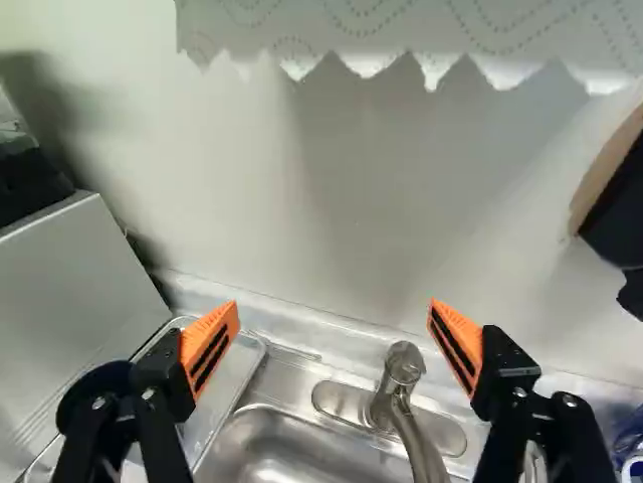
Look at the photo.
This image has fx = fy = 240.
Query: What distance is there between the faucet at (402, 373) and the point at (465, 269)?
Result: 0.163 m
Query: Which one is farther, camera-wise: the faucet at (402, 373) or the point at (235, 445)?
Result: the point at (235, 445)
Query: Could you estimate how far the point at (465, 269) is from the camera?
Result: 0.328 m
